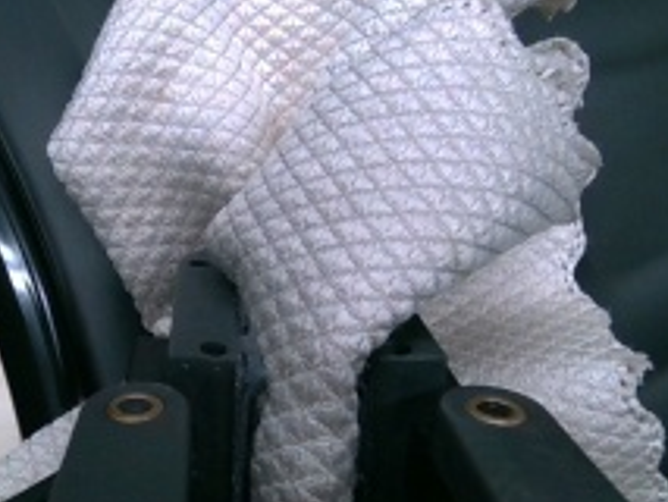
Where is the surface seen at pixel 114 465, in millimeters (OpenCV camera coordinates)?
(-20, 20, 60)

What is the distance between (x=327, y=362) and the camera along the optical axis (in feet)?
0.27

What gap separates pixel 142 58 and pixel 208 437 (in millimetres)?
55

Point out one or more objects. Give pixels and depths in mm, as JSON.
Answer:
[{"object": "cloth", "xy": [355, 177], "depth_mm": 87}]

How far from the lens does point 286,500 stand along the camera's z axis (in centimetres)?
8.2

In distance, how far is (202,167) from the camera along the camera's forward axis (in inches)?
3.90

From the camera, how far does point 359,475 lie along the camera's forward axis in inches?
3.28

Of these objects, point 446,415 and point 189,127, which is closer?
point 446,415

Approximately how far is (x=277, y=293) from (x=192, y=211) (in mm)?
24

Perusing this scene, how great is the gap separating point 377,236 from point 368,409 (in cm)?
2.1

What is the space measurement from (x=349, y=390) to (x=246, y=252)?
2.2 cm

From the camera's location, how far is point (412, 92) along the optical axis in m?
0.09

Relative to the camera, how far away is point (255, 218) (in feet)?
0.29

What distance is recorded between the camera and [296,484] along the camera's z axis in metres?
0.08

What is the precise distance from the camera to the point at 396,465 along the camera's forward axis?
8.2 cm

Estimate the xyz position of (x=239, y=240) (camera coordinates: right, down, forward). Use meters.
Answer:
(-0.013, -0.001, 0.090)
